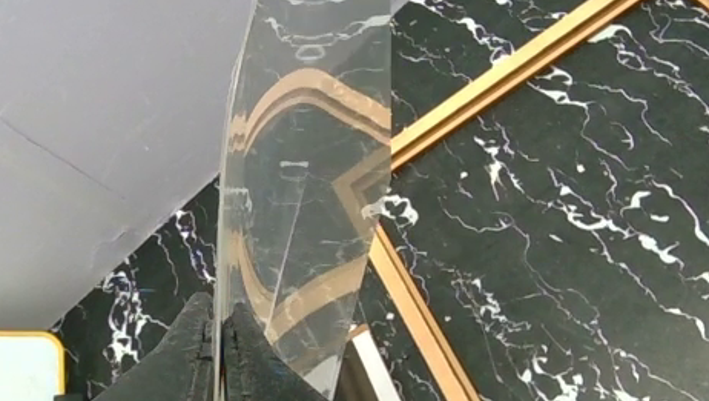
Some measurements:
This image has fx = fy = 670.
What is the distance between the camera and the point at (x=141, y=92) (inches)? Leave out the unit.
23.9
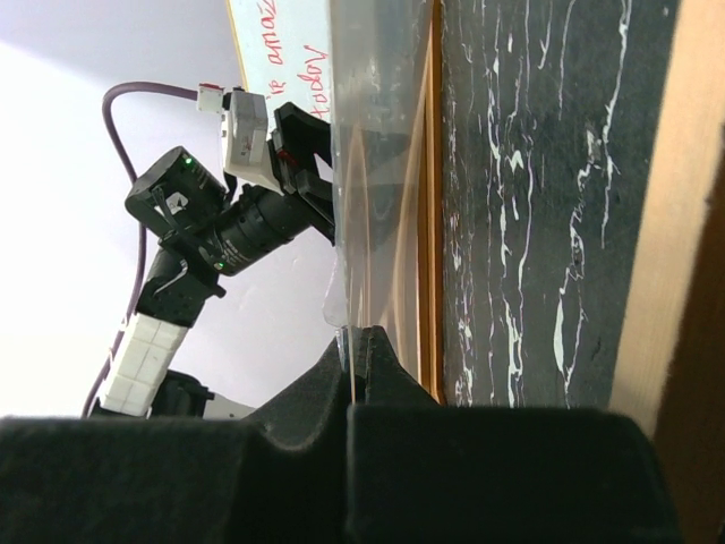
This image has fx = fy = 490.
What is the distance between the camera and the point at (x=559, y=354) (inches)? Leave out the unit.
6.9
